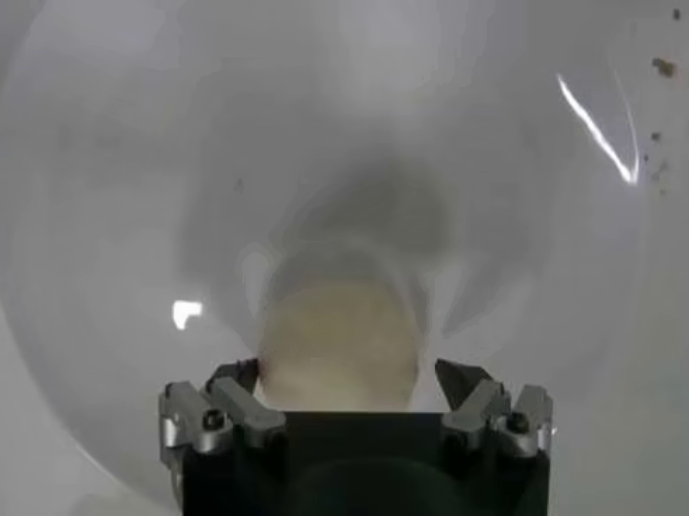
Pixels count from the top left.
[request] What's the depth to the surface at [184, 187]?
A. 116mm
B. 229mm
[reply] B
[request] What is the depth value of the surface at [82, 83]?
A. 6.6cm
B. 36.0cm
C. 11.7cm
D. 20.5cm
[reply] D
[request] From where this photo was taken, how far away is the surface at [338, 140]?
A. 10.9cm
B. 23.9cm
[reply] B
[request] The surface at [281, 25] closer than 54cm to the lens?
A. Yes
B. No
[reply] A
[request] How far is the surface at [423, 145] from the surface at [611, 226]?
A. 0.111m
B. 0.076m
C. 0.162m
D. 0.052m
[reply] A
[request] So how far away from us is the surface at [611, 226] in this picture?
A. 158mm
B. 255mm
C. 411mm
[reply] B
